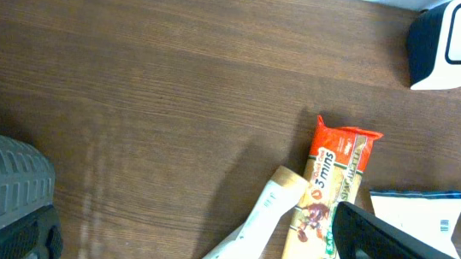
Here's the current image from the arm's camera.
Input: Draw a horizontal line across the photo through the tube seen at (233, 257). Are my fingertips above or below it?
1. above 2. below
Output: 1.
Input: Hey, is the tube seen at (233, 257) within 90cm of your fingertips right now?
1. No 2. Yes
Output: 2.
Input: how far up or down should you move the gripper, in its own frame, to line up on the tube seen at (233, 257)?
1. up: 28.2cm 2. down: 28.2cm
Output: 2.
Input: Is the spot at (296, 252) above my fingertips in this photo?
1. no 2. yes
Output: 1.
